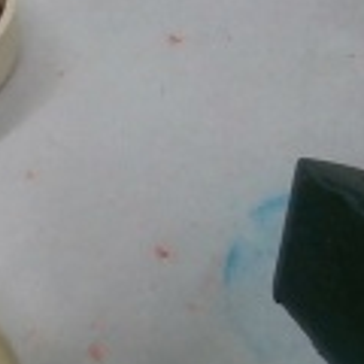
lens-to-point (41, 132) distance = 18.0 centimeters
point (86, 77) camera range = 19.2 centimeters
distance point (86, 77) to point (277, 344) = 9.2 centimeters
